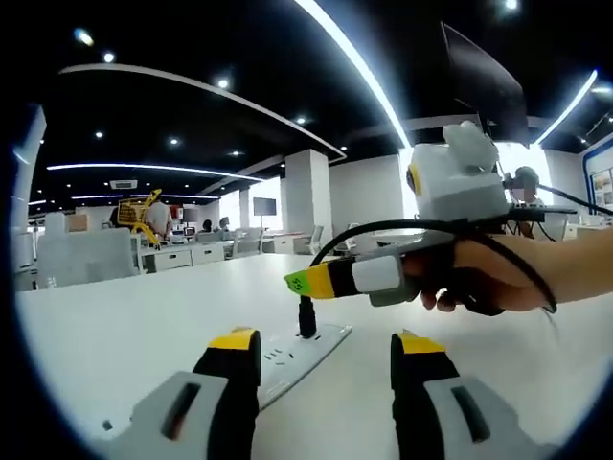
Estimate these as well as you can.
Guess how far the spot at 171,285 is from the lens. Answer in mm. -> Around 364 millimetres.
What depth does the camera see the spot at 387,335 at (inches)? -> Around 7.0 inches.
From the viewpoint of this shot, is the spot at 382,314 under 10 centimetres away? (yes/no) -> No.
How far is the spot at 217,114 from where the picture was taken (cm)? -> Around 254.2 centimetres.
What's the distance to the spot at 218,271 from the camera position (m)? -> Around 0.532 metres.
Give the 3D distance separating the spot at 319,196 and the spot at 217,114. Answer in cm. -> Around 265.1 centimetres.
